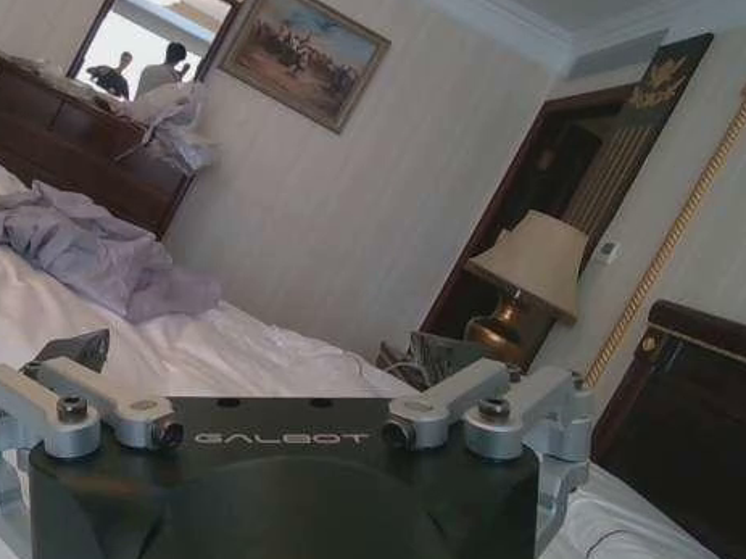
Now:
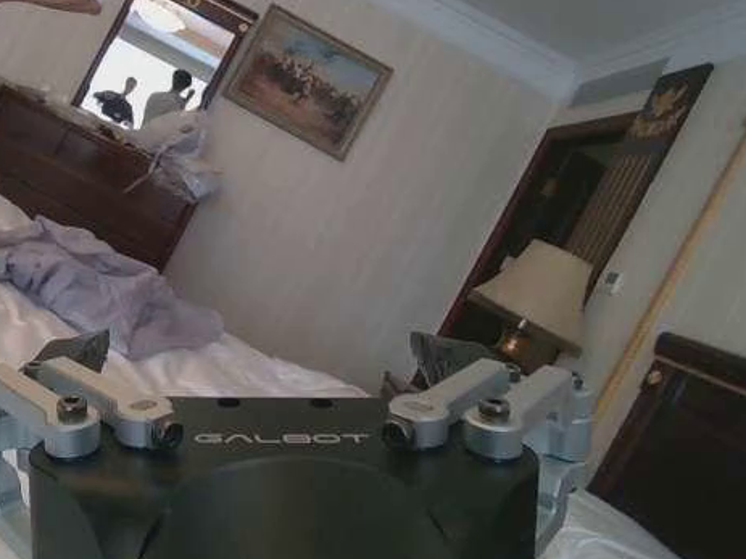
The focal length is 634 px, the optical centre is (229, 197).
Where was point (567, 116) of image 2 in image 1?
[565, 89]
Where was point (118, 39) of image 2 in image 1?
[112, 12]
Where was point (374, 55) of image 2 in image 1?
[372, 27]
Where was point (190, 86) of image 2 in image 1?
[185, 59]
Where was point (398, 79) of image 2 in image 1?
[396, 51]
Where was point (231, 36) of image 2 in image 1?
[227, 7]
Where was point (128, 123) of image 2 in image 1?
[123, 96]
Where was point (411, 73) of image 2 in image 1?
[409, 45]
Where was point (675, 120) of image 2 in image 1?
[674, 90]
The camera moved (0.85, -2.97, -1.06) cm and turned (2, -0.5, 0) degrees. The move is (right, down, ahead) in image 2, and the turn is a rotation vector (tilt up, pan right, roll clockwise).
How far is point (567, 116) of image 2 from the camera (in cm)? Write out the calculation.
In image 1: (565, 89)
Lens distortion: small
Without the rotation = (565, 89) rotated by (-2, 0.5, 0) degrees = (570, 111)
Parallax in y = 111 - 116 = -5 px, too small to triangulate
Depth by eye ~ 344.4 cm
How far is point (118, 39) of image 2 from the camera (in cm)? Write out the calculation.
In image 1: (112, 12)
Lens distortion: small
Without the rotation = (112, 12) rotated by (-2, 0.5, 0) degrees = (119, 36)
Parallax in y = 36 - 39 = -3 px, too small to triangulate
Depth by eye ~ 360.8 cm
